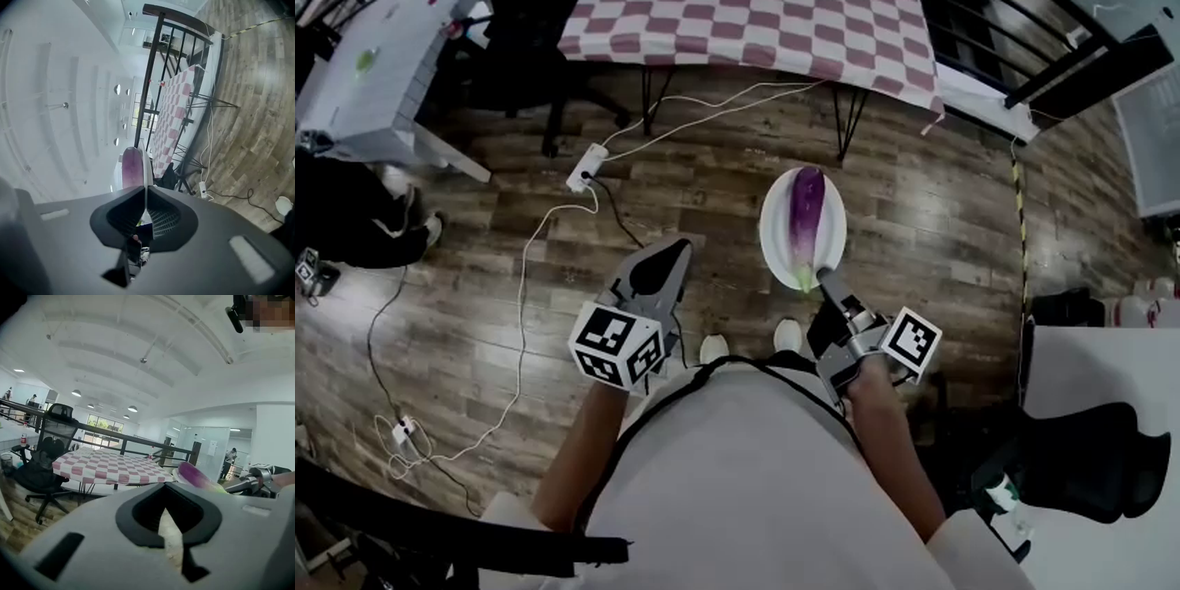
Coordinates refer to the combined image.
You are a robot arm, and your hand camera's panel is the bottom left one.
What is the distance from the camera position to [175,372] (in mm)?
2873

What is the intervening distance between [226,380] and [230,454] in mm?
3266

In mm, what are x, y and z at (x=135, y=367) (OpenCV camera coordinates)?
(-643, -3218, 3096)

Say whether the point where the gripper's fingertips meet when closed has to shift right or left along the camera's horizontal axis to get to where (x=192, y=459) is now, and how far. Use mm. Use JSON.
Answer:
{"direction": "right", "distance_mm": 1135}

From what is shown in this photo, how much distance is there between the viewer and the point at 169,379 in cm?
349.1

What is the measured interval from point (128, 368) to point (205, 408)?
12.175 feet

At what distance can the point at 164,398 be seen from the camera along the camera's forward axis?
13.820 ft

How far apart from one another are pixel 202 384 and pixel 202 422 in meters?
2.398

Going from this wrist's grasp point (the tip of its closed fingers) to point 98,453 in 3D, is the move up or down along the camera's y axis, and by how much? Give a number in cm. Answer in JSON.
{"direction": "down", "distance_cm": 8.8}

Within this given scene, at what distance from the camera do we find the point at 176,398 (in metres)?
3.284

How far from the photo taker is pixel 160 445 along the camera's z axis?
1.598 meters

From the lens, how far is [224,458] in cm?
278.2

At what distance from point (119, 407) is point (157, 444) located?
5795 mm

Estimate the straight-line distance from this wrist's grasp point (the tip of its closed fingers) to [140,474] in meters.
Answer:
0.753

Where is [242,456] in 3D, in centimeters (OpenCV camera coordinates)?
(582.3, 91.5, 349.5)

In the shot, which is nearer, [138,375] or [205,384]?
[205,384]

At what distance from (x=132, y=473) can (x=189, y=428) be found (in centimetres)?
500.7

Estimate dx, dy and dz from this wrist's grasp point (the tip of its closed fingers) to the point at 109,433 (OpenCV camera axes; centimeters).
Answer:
(-59.3, -19.4, 117.4)

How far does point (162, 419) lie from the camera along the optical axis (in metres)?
4.397

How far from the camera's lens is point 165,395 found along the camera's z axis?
13.905 feet

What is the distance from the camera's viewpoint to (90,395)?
5209 millimetres

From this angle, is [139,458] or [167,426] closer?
[139,458]

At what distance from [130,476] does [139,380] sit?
475.0 cm

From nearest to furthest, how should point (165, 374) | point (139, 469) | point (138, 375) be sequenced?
point (139, 469) < point (165, 374) < point (138, 375)

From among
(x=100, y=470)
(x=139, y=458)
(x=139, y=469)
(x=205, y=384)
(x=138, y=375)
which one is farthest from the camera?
(x=138, y=375)

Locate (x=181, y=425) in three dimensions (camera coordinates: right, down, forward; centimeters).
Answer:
(203.9, -105.2, 498.7)

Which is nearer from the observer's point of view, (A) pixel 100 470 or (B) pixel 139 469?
(A) pixel 100 470
